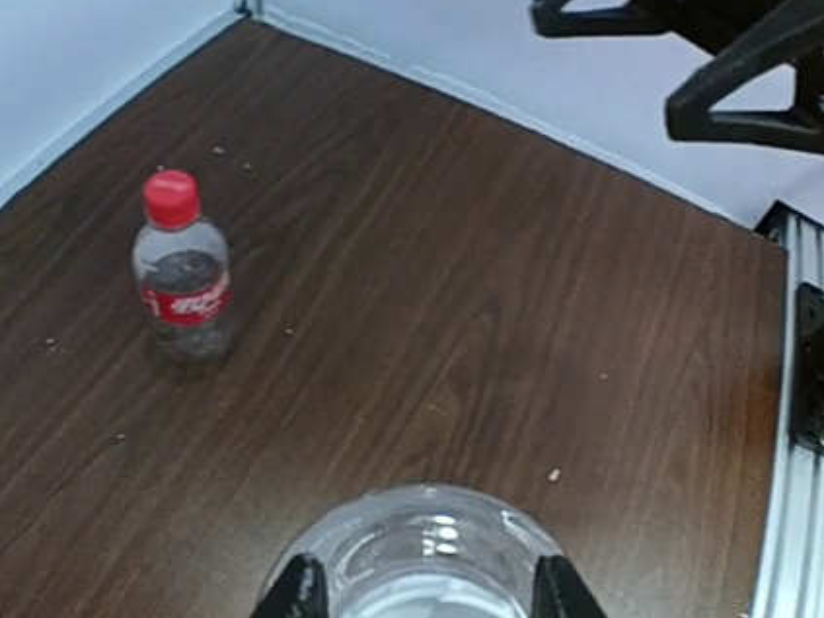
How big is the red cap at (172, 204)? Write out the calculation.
Real span ≈ 3.2 cm
Edges: (172, 170), (172, 227)
Span in pixels = 227 − 170 = 57 px
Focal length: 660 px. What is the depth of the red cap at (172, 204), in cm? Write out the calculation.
Distance from the camera = focal length × real span / span in pixels = 660 × 3.2 / 57 = 37.1 cm
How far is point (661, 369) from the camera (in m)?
0.522
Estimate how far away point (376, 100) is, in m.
0.687
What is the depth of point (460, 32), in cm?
72.4
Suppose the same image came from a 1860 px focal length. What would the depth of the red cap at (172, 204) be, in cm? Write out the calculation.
Distance from the camera = focal length × real span / span in pixels = 1860 × 3.2 / 57 = 104.4 cm
